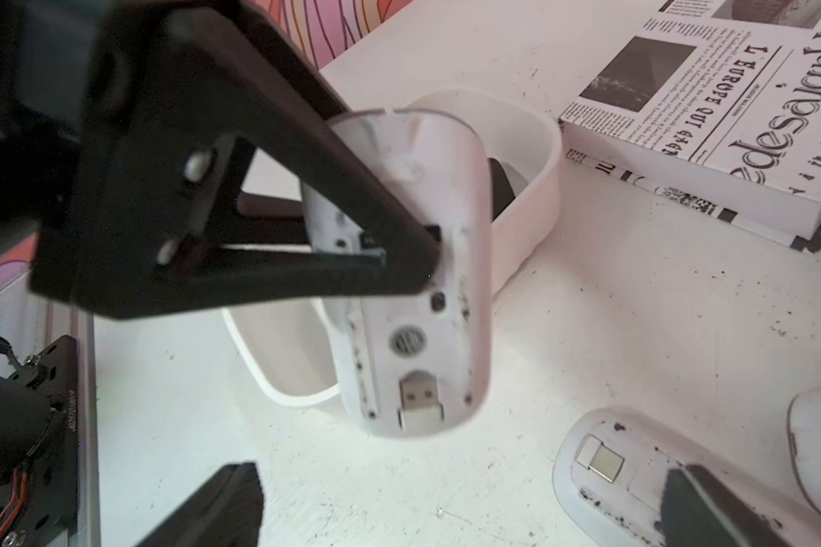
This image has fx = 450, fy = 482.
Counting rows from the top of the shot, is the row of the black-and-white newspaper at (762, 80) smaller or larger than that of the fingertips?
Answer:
Smaller.
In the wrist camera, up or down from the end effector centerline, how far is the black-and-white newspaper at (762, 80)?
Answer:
Up: 0.039 m.
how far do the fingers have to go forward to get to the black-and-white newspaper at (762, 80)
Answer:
Around 0.256 m.
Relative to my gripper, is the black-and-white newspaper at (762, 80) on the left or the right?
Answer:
Right.
